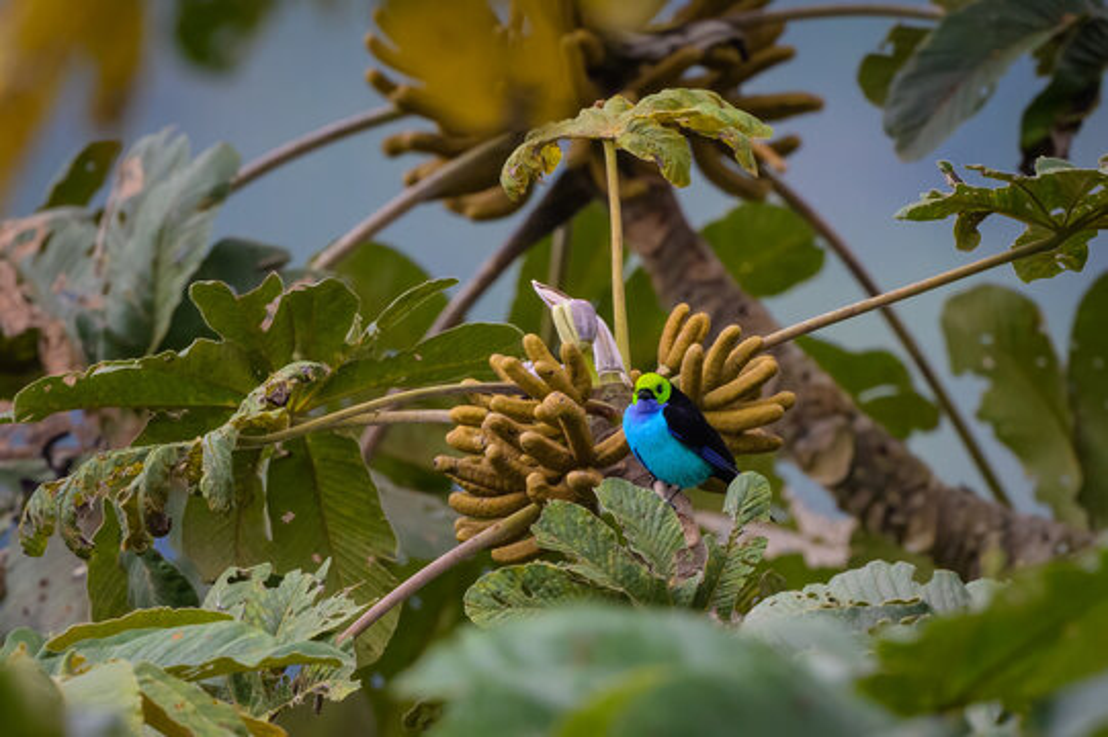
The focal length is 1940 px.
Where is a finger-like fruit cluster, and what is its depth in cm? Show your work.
Location: (590, 428)
Edge pixels: (447, 473), (771, 359)
Size in pixels = √((771 − 447)² + (473 − 359)²) = 343 px
Physical size ≈ 19.8 cm
Distance = focal length × physical size / size in pixels = 1940 × 19.8 / 343 = 112.0 cm
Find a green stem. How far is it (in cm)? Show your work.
Location: (914, 287)
Edge pixels: (762, 344), (1082, 226)
Size in pixels = √((1082 − 762)² + (344 − 226)²) = 341 px
Physical size ≈ 20.2 cm
Distance = focal length × physical size / size in pixels = 1940 × 20.2 / 341 = 114.9 cm
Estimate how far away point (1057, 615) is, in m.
0.73
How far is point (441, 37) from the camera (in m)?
1.07
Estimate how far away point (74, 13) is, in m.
0.94
